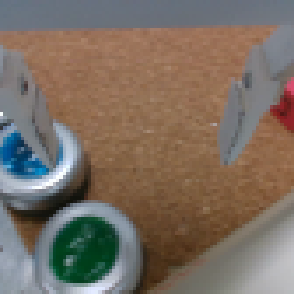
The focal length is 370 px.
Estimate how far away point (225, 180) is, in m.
0.290
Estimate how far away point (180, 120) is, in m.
0.321
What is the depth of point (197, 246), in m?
0.263
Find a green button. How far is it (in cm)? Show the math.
Position in the image: (85, 250)
Opposite edges: (54, 250), (117, 250)
Size in pixels = 117 - 54 = 63 px
True size: about 3.8 cm
Depth = focal length * true size / size in pixels = 370 * 3.8 / 63 = 22.3 cm
